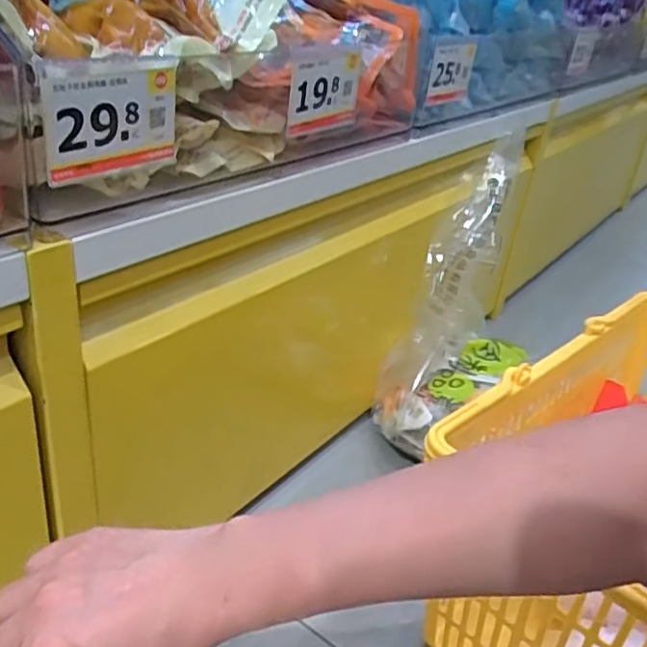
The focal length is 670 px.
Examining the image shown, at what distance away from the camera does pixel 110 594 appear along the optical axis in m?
0.304

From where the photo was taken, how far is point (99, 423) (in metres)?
0.781

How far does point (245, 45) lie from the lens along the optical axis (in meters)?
0.471

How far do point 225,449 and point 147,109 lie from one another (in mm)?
527

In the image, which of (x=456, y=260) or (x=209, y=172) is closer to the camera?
(x=209, y=172)

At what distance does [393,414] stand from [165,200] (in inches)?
17.83

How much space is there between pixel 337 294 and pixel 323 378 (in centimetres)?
12.9

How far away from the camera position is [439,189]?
821 millimetres

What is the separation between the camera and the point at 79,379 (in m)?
0.450

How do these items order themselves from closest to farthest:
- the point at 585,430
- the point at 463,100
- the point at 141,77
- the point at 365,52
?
the point at 585,430 < the point at 141,77 < the point at 365,52 < the point at 463,100

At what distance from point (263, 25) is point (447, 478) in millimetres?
362

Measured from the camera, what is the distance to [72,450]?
475mm

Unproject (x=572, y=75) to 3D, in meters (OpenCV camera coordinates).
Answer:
(0.381, -0.379, 1.021)

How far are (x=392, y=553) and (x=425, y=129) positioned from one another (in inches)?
21.20

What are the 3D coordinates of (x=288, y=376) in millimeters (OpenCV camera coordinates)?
(-45, 69, 859)

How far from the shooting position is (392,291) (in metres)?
0.927

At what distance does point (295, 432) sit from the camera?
86.9 centimetres

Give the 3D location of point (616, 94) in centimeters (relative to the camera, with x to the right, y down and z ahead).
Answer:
(57.6, -44.9, 131.1)

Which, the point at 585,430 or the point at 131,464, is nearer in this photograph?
the point at 585,430

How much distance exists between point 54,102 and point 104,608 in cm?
25.9

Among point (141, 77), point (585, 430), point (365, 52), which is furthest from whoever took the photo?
point (365, 52)

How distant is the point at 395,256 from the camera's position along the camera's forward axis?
0.866 metres

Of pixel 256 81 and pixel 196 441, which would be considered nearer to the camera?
pixel 256 81
